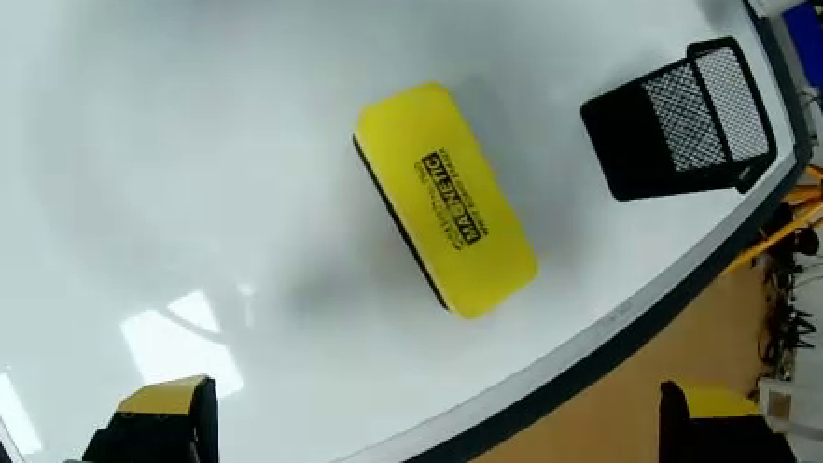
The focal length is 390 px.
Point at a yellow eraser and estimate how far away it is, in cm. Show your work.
Pixel: (432, 170)
Edges: (392, 97), (499, 301)
Size in pixels = √((499 − 392)² + (301 − 97)²) = 230 px
Real size ≈ 10.9 cm
Depth = focal length × real size ÷ size in pixels = 390 × 10.9 ÷ 230 = 18.5 cm
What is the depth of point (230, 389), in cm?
16.4
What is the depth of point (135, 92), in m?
0.157
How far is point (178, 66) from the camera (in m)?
0.166
